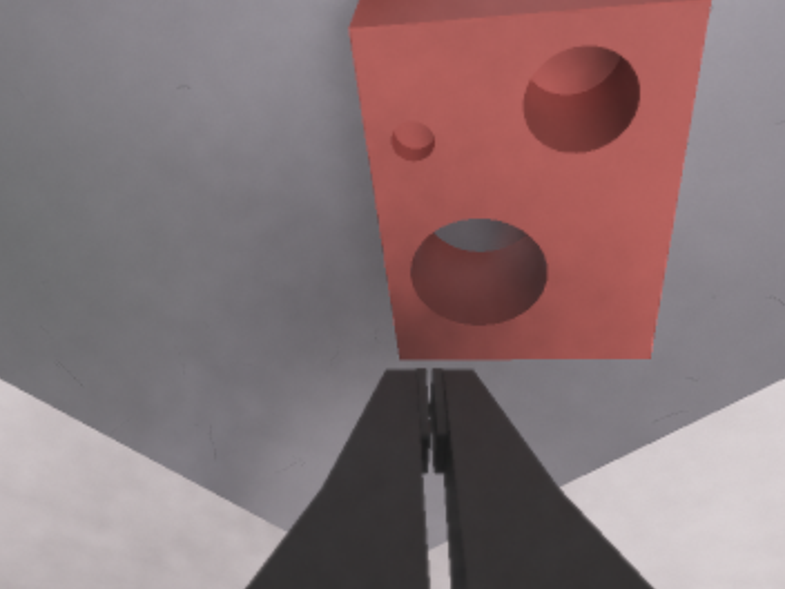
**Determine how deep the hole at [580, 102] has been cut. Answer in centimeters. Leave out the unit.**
3.0

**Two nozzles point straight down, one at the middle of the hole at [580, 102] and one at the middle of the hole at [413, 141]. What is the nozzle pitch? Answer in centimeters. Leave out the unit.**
3.8

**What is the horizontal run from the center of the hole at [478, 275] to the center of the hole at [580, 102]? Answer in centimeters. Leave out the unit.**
5.3

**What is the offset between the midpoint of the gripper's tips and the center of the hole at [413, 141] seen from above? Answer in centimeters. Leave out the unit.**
2.3

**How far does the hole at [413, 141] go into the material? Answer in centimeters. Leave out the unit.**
0.6

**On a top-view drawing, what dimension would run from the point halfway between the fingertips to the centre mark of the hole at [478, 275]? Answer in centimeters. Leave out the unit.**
2.0

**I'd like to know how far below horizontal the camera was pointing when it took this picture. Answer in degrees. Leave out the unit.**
49

